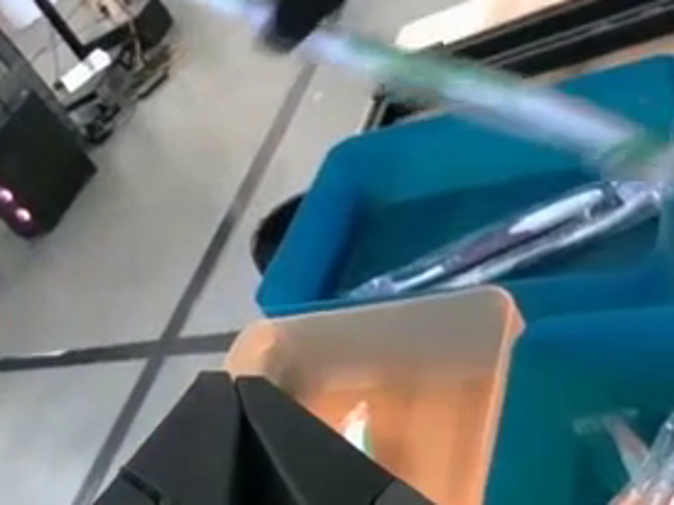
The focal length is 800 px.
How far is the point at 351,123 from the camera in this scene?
275.7cm

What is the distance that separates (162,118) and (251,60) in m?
0.505

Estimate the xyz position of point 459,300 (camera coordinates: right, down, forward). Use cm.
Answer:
(6.5, 2.7, 46.2)

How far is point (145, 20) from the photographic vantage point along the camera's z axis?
4.582 metres

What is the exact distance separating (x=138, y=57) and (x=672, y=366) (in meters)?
4.332

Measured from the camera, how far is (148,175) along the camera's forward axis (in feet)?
11.041

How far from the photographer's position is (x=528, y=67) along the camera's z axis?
71.3 cm

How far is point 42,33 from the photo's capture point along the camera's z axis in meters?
4.728

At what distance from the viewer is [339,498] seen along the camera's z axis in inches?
2.75

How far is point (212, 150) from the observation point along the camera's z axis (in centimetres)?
319.7

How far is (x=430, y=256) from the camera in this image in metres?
0.578

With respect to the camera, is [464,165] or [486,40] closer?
[464,165]

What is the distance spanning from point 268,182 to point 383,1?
1.048m

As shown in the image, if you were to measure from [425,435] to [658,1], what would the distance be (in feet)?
1.322

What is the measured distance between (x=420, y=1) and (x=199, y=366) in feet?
5.655

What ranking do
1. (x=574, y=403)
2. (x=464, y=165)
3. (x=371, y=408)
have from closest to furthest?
(x=574, y=403) < (x=371, y=408) < (x=464, y=165)

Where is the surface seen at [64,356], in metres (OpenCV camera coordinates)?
(-0.927, 0.356, 2.586)

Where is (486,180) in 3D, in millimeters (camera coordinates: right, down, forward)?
(107, -54, 629)

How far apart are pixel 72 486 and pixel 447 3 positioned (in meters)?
2.112

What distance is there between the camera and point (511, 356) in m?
0.411

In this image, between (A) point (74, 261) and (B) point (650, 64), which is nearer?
(B) point (650, 64)

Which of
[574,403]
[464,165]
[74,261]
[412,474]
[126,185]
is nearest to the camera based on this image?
[574,403]

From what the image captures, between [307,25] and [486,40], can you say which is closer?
[307,25]
